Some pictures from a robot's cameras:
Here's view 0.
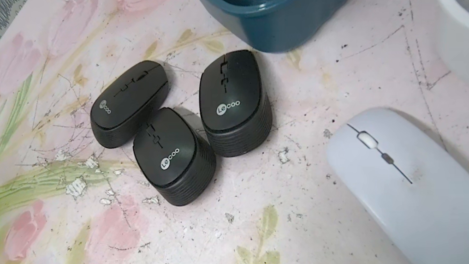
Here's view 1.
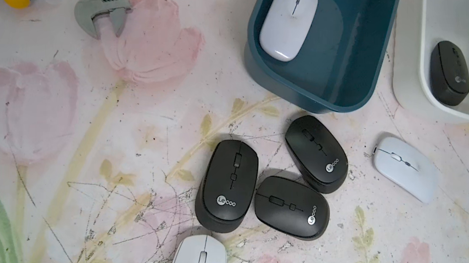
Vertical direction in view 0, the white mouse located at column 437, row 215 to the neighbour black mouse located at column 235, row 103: up.
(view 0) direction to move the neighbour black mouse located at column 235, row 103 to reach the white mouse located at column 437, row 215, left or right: right
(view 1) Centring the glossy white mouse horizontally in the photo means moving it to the left.
